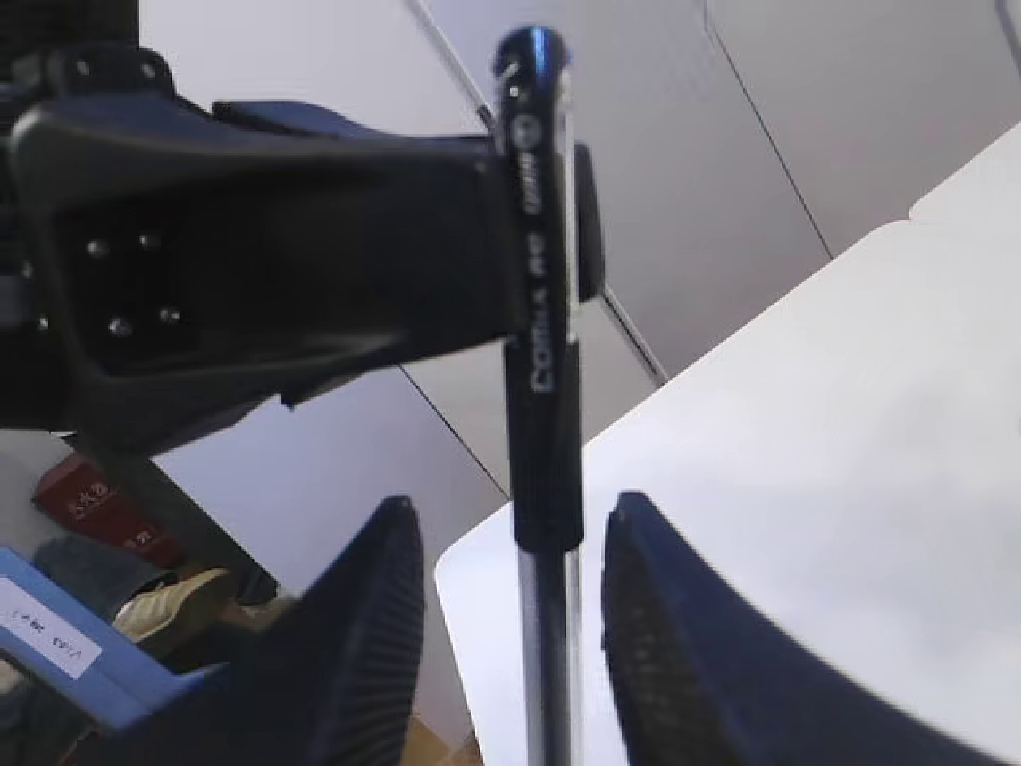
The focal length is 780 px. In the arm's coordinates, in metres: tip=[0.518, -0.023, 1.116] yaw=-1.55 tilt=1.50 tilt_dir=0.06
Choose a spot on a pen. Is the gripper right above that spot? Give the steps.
Pen: at (541, 319)
Going straight down, the gripper lands at: (506, 517)
Error right in the image ≈ 0.024 m
Error up in the image ≈ -0.012 m (measured parallel to the ground, though from here the point appears above the landing spot)
Image right, in the arm's axes = (cos(yaw), sin(yaw)) = (cos(-1.55), sin(-1.55)) = (0.021, -1.000)
Image up, in the arm's axes = (-sin(yaw), cos(yaw)) = (1.000, 0.021)
Move = error right * image right + error up * image up = 0.024 * (0.021, -1.000) + (-0.012) * (1.000, 0.021) = (-0.011, -0.024) m
Target = tip + move = (0.518, -0.023) + (-0.011, -0.024) = (0.507, -0.047) m
Distance to move = sqrt((-0.011)^2 + (-0.024)^2) = 0.026 m
Lined up (within 0.02 m)? 0.026 >= 0.02, so no
